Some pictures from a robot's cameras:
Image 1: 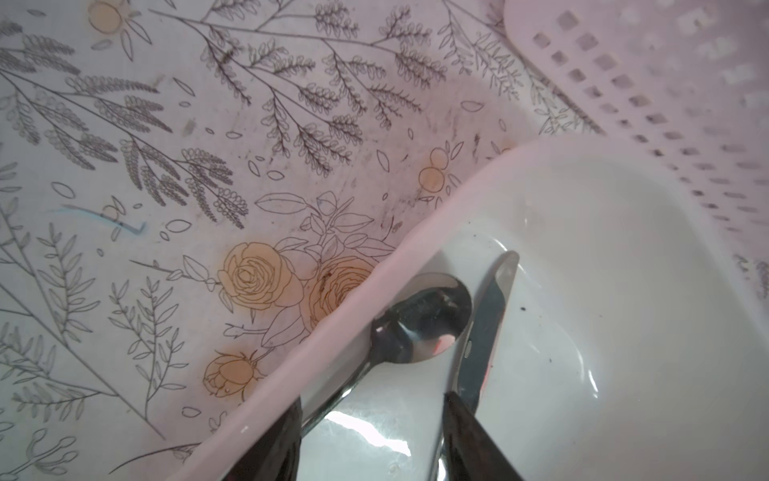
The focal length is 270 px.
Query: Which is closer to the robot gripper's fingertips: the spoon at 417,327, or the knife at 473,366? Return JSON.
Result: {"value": "spoon"}
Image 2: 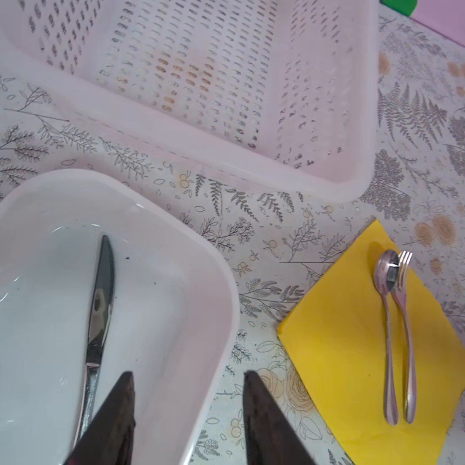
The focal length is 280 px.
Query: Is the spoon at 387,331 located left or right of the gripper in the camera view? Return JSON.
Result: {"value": "right"}
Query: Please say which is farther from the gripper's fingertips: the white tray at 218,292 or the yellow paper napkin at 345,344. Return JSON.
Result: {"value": "yellow paper napkin"}
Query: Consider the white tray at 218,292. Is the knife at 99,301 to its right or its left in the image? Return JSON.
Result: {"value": "left"}
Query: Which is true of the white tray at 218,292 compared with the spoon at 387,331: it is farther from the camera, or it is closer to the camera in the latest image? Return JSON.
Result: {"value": "closer"}
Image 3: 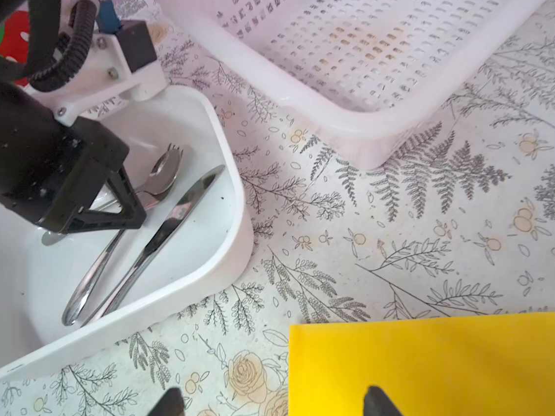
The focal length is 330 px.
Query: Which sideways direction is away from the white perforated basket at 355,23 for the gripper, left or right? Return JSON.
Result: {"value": "left"}
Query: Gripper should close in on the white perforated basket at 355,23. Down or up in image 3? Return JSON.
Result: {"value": "up"}
